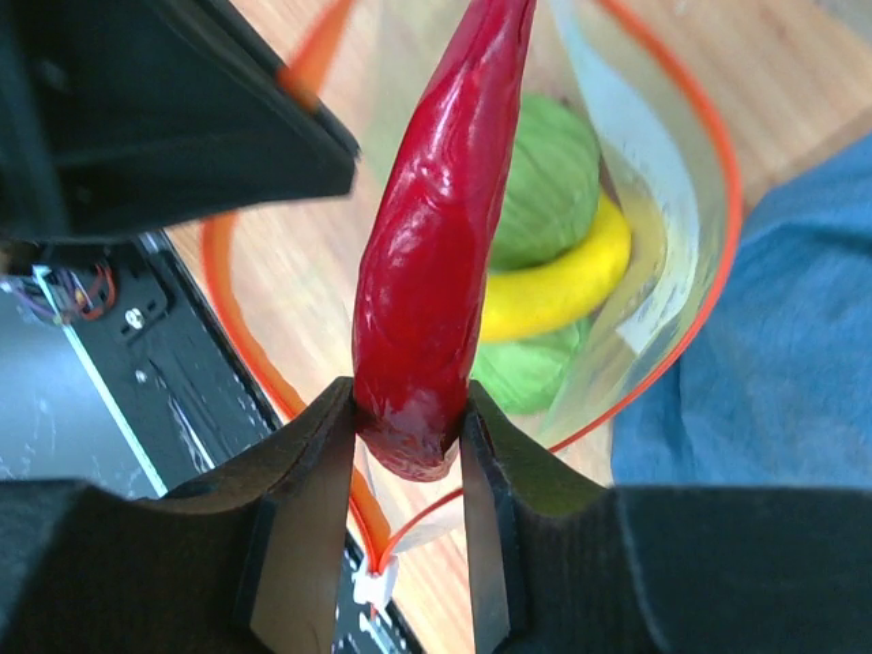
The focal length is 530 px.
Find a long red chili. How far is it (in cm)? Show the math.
Pixel: (425, 258)
Edge pixels: (375, 222), (489, 243)
Size in the image = √((489 − 375)² + (243 − 222)²) = 116 px
True size ≈ 1.9 cm
Distance = focal length × true size / size in the image = 530 × 1.9 / 116 = 8.7 cm
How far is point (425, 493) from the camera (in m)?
0.40
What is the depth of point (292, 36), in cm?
42.0
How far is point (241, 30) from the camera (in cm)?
13.1
